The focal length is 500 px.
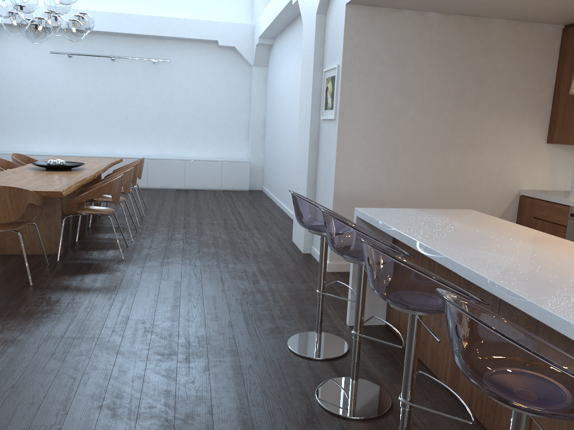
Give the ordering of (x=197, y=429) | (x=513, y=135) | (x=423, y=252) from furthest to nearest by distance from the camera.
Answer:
(x=513, y=135) > (x=423, y=252) > (x=197, y=429)

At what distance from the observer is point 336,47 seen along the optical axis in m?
4.73

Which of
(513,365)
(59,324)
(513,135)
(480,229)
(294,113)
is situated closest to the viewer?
(513,365)

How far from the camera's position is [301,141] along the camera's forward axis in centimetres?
568

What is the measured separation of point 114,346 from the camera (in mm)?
3090

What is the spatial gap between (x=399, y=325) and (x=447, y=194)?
206cm

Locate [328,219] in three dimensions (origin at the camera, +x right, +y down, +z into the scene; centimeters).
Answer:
(20, 2, 237)

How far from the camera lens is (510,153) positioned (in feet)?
16.6

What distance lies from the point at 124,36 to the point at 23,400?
8.81 m

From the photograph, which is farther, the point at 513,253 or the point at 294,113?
the point at 294,113

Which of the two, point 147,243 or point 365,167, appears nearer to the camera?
point 365,167

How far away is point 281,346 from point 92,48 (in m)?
8.62

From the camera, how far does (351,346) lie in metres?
3.26

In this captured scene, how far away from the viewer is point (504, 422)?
2268 millimetres

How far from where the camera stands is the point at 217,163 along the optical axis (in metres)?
10.2

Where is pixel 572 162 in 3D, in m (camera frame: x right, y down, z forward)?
(2.99, -0.55, 5.21)

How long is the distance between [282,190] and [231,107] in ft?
9.67

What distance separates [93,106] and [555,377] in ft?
33.7

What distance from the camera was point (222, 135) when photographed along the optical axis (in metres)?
10.6

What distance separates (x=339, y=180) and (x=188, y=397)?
8.97 ft

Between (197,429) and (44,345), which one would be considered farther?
(44,345)

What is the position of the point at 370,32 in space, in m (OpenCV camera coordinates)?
(0.77, -1.68, 4.55)

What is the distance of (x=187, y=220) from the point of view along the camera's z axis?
704 centimetres
